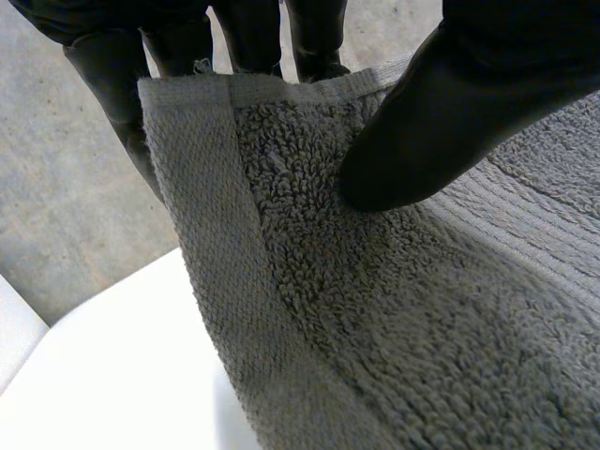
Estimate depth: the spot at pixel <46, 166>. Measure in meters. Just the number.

0.467

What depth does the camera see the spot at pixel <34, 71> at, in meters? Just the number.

0.443

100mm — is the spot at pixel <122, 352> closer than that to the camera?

No.

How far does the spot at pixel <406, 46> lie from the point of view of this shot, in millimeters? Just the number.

576

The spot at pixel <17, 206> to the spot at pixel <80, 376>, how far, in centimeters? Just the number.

27.3

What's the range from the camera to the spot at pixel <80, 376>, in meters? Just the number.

0.322

